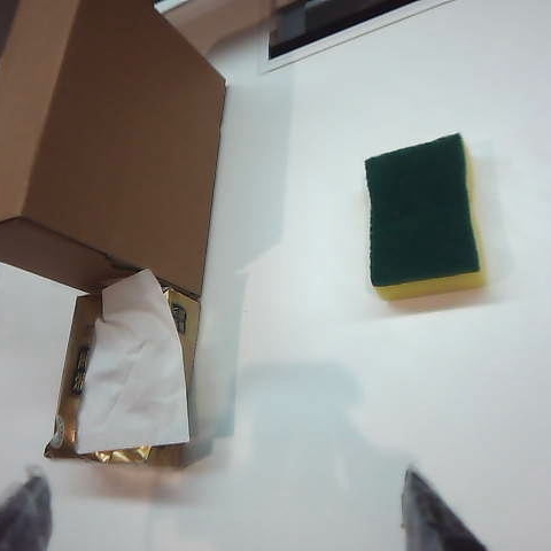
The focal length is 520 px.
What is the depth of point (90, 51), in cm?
38.8
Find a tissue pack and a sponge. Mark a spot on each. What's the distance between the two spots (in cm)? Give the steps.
Tissue pack: pixel (129, 378), depth: about 39.1 cm
Sponge: pixel (421, 211), depth: about 35.3 cm
Gap across the image: about 24.1 cm
Depth gap = 39.1 - 35.3 = 3.8 cm
Distance = sqrt(gap across the image^2 + depth gap^2) = sqrt(24.1^2 + 3.8^2) = 24.4 cm
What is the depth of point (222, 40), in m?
0.58
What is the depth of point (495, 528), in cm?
29.4
